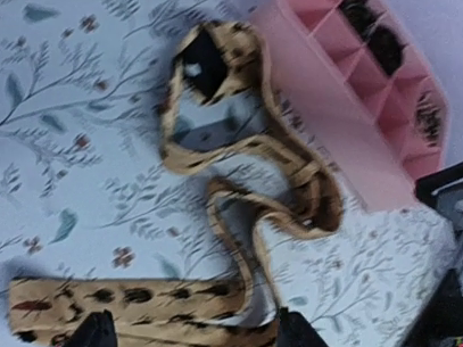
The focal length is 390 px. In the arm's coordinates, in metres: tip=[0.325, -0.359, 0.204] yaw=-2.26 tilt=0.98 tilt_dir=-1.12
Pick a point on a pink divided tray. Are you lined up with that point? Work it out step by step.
Pink divided tray: at (361, 110)
Spot straight below the gripper: (56, 301)
Error right in the picture ~ 0.250 m
Error up in the picture ~ 0.173 m
Picture right, in the arm's axes = (cos(yaw), sin(yaw)) = (cos(-2.26), sin(-2.26)) = (-0.636, -0.772)
Picture up, in the arm's axes = (-sin(yaw), cos(yaw)) = (0.772, -0.636)
Move = error right * picture right + error up * picture up = 0.250 * (-0.636, -0.772) + 0.173 * (0.772, -0.636) = (-0.025, -0.303) m
Goal = tip + move = (0.325, -0.359) + (-0.025, -0.303) = (0.300, -0.662) m
Distance to move = sqrt((-0.025)**2 + (-0.303)**2) = 0.304 m
Lined up (within 0.02 m)? 0.304 >= 0.02, so no
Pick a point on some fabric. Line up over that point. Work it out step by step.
Fabric: at (166, 320)
Spot straight below the gripper: (56, 301)
Error right in the picture ~ 0.086 m
Error up in the picture ~ -0.011 m
Picture right, in the arm's axes = (cos(yaw), sin(yaw)) = (cos(-2.26), sin(-2.26)) = (-0.636, -0.772)
Picture up, in the arm's axes = (-sin(yaw), cos(yaw)) = (0.772, -0.636)
Move = error right * picture right + error up * picture up = 0.086 * (-0.636, -0.772) + (-0.011) * (0.772, -0.636) = (-0.063, -0.059) m
Goal = tip + move = (0.325, -0.359) + (-0.063, -0.059) = (0.262, -0.418) m
Distance to move = sqrt((-0.063)**2 + (-0.059)**2) = 0.086 m
Lined up already (within 0.02 m)? 0.086 >= 0.02, so no
